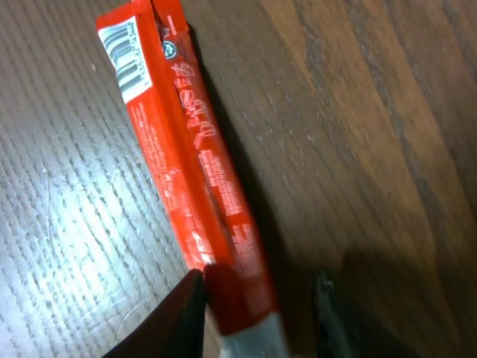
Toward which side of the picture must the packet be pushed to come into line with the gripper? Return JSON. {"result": "right"}
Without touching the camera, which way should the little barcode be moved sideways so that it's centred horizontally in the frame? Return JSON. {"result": "right"}
